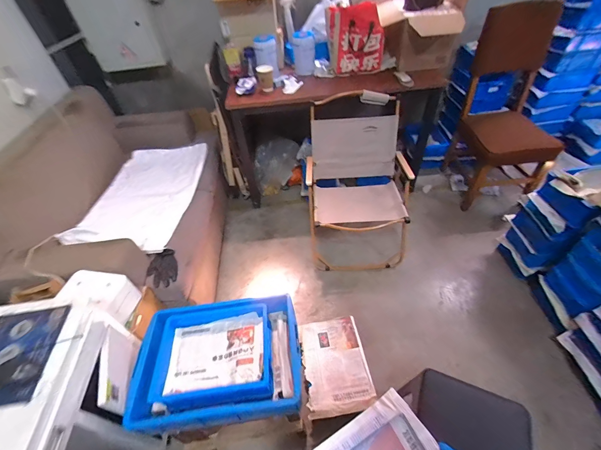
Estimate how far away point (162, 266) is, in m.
1.220
